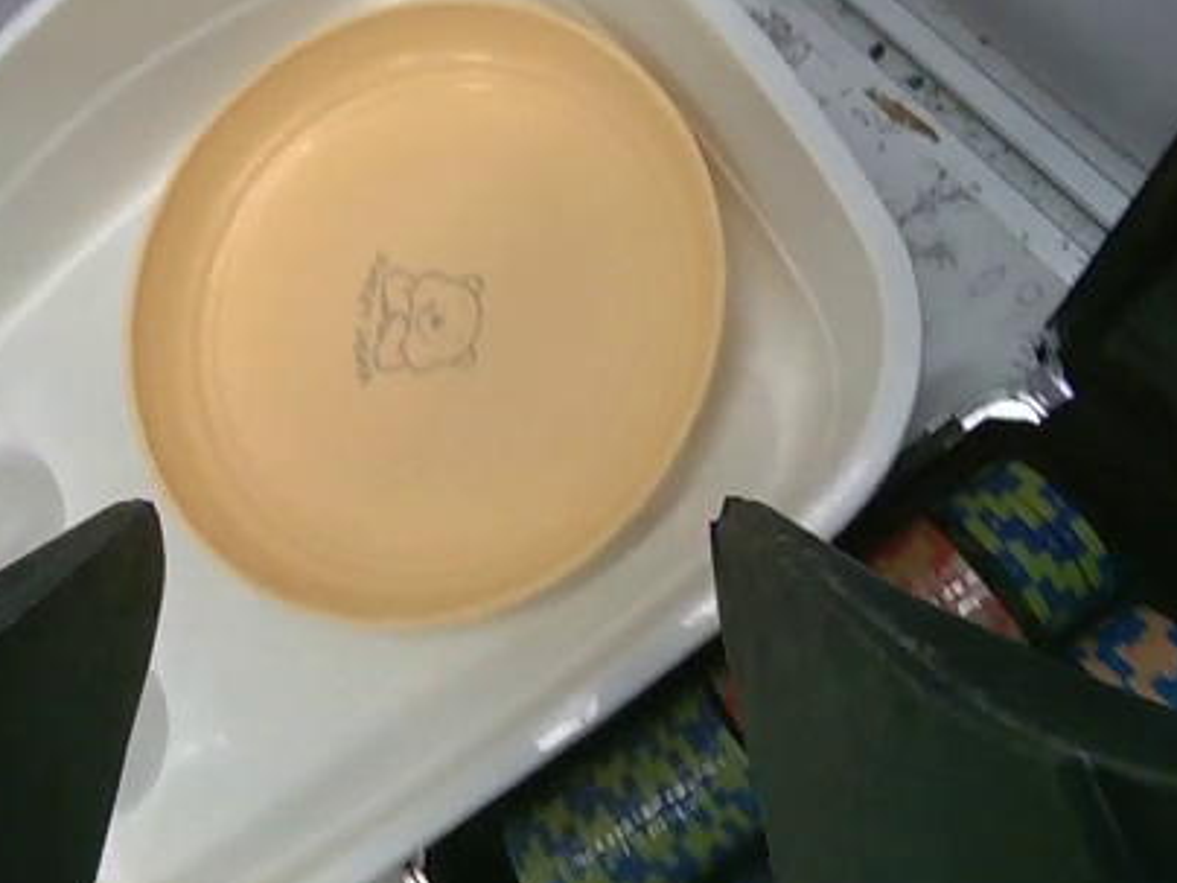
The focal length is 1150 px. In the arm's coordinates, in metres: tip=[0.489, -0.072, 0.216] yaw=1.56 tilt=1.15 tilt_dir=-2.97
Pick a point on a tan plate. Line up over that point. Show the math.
Tan plate: pixel (429, 316)
Spot straight below the gripper: (704, 598)
Error right in the image: about -0.084 m
Error up in the image: about 0.092 m
Image right, in the arm's axes = (cos(yaw), sin(yaw)) = (cos(1.56), sin(1.56)) = (0.011, 1.000)
Image up, in the arm's axes = (-sin(yaw), cos(yaw)) = (-1.000, 0.011)
Move = error right * image right + error up * image up = -0.084 * (0.011, 1.000) + 0.092 * (-1.000, 0.011) = (-0.093, -0.083) m
Goal = tip + move = (0.489, -0.072) + (-0.093, -0.083) = (0.396, -0.155) m
Distance to move = sqrt((-0.093)^2 + (-0.083)^2) = 0.125 m
Lined up before moving (within 0.02 m)? 0.125 >= 0.02, so no
